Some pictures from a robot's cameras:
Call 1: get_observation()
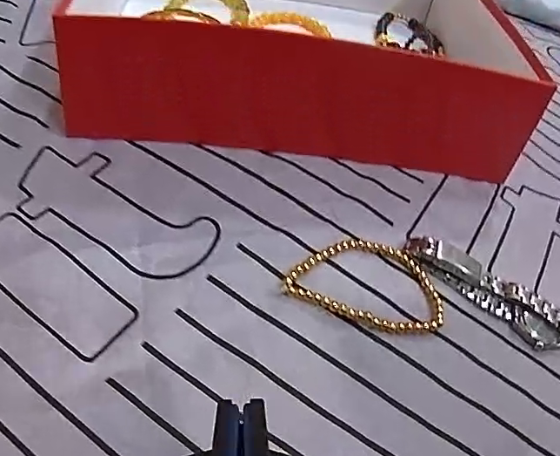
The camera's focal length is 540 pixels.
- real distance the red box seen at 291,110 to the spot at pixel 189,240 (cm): 7
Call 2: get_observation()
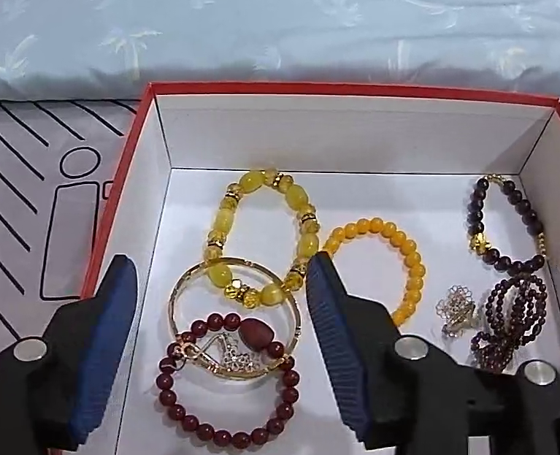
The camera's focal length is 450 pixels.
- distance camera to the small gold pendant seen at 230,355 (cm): 20
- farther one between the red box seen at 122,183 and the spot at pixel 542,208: spot at pixel 542,208
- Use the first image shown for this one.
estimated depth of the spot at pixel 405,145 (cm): 25
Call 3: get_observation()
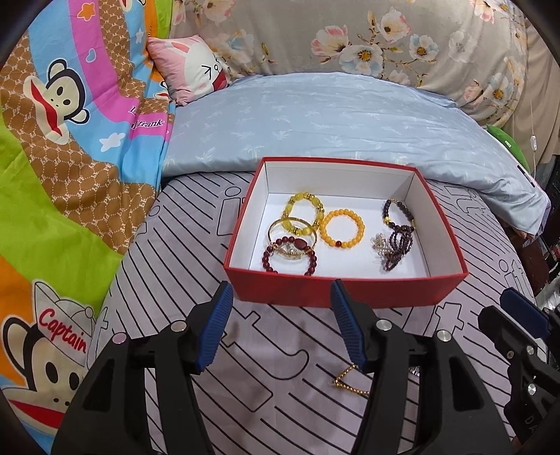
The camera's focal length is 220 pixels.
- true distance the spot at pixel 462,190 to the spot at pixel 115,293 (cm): 63
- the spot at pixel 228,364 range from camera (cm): 17
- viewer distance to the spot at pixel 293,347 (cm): 18
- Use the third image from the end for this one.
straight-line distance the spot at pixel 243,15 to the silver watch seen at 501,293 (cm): 23
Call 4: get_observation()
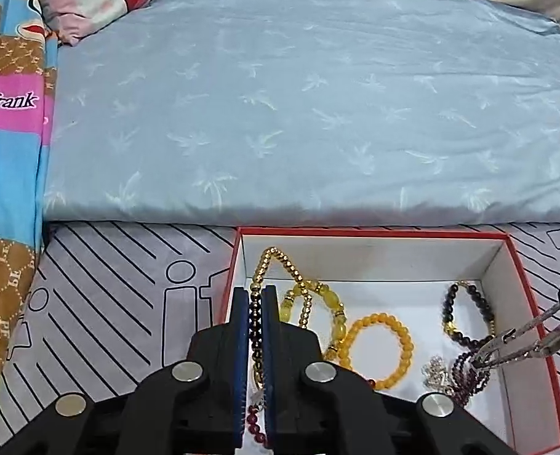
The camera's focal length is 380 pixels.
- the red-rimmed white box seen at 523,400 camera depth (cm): 23
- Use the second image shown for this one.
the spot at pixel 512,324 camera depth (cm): 20
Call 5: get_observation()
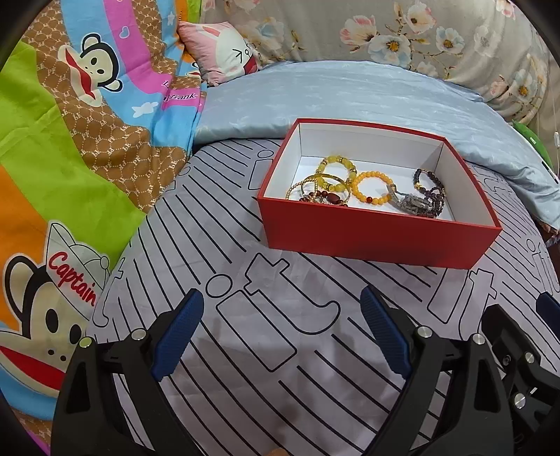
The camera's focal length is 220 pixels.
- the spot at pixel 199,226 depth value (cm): 24
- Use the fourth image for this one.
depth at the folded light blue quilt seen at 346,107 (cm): 45
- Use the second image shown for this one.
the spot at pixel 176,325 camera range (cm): 21
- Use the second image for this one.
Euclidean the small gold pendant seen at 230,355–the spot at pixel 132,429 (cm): 6
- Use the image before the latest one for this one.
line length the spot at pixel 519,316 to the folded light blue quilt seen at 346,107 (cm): 32
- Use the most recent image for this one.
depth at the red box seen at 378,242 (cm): 17
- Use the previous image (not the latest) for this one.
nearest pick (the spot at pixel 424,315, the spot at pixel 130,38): spot at pixel 424,315
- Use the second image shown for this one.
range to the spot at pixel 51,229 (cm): 23
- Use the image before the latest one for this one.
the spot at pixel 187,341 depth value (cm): 29
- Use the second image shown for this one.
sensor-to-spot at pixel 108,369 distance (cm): 9
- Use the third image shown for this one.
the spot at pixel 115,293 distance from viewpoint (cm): 21
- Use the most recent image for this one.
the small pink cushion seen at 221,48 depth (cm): 62
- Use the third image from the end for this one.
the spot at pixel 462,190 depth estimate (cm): 32
